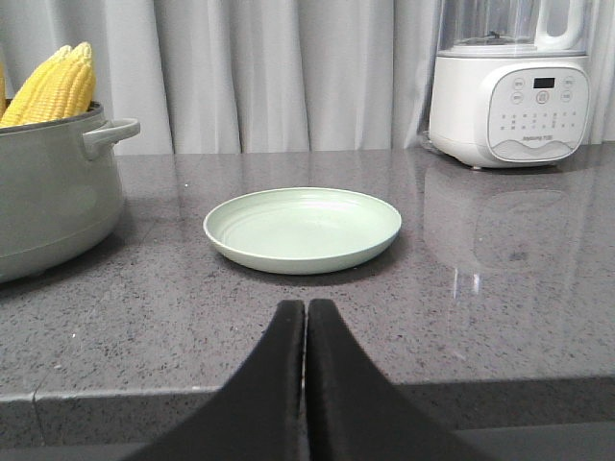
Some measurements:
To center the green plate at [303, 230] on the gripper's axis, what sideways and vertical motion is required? 5 millimeters to the left, 122 millimeters down
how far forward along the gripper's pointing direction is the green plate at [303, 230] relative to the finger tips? 362 millimeters
